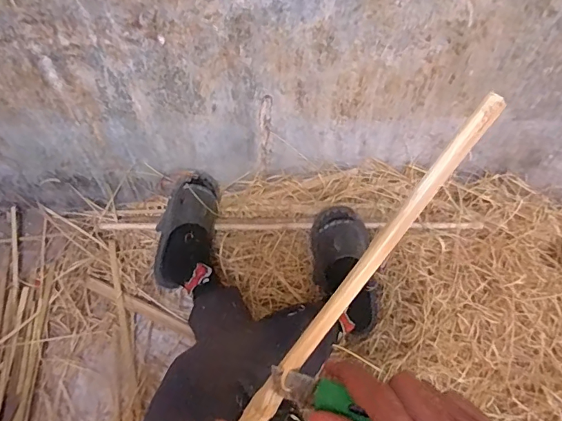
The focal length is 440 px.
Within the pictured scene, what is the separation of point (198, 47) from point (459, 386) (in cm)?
83.5

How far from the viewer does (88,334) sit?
3.277 feet

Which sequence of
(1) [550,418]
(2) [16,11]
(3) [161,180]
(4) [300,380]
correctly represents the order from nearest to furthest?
1. (4) [300,380]
2. (2) [16,11]
3. (1) [550,418]
4. (3) [161,180]

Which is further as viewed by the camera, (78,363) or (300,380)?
(78,363)

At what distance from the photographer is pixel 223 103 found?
91.3 centimetres

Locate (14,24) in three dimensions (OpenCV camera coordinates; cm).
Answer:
(-46.8, -32.7, 76.1)

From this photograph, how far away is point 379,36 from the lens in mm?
791

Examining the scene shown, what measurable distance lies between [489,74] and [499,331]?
0.50 m

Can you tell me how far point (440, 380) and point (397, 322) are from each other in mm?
142

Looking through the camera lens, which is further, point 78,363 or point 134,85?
point 78,363

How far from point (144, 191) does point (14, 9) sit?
1.638 ft

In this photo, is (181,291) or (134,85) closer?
(134,85)

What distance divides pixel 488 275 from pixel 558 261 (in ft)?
0.55

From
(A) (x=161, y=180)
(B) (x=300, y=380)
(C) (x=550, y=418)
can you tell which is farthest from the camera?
(A) (x=161, y=180)

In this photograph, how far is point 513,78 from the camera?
0.86m

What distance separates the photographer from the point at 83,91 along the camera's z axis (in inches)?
34.92

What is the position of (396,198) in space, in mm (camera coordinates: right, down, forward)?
(262, -26, 1027)

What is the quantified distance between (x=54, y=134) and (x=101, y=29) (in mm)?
325

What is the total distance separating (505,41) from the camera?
80.2 cm

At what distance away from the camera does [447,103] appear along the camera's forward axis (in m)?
0.91

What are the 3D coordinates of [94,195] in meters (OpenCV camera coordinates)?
(-0.493, -0.040, 1.147)

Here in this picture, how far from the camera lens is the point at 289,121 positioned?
3.117 ft

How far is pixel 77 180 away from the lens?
3.648ft
